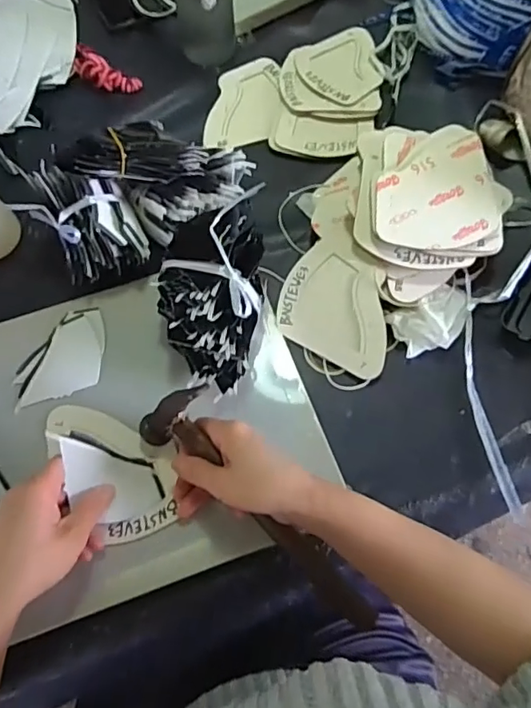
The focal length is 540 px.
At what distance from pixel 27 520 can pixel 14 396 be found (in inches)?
5.84

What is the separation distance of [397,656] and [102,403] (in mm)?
392

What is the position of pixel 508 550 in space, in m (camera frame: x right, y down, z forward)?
(0.509, 0.412, 1.133)

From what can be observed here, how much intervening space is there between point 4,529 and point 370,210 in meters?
0.42

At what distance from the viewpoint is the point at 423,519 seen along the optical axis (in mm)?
478

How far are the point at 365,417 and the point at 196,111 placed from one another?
41.1 cm

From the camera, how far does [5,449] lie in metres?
0.48

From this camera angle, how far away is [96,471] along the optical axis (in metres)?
0.45

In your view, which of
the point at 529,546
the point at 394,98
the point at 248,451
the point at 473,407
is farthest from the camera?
the point at 529,546

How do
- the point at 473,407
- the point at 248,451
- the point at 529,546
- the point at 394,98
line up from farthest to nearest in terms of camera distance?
1. the point at 529,546
2. the point at 394,98
3. the point at 473,407
4. the point at 248,451

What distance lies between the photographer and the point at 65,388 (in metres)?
0.50

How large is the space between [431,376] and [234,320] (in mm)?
209

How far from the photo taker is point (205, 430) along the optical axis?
0.44 m

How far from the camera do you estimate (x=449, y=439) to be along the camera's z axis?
503 mm

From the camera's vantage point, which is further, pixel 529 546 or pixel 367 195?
pixel 529 546

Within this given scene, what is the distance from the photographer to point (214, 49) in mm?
670

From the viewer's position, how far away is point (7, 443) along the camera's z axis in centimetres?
48.1

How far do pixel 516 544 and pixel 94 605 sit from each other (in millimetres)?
984

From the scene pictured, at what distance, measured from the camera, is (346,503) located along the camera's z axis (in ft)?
1.29

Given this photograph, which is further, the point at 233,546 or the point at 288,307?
the point at 288,307

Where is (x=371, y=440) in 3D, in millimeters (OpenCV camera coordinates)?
(99, 81, 506)

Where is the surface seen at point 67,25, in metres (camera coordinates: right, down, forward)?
(-0.255, -0.423, 0.695)

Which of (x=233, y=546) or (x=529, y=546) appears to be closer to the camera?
(x=233, y=546)
